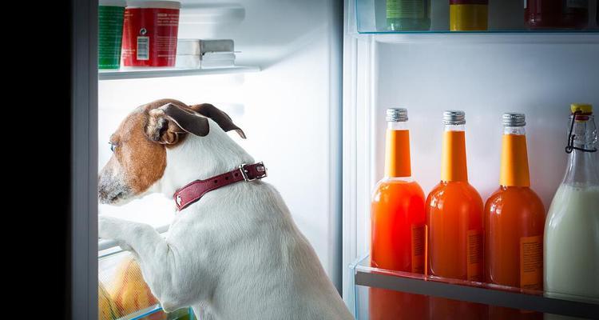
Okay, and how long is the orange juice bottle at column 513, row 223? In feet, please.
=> ~0.9 feet
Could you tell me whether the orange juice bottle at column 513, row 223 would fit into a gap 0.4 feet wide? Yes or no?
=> yes
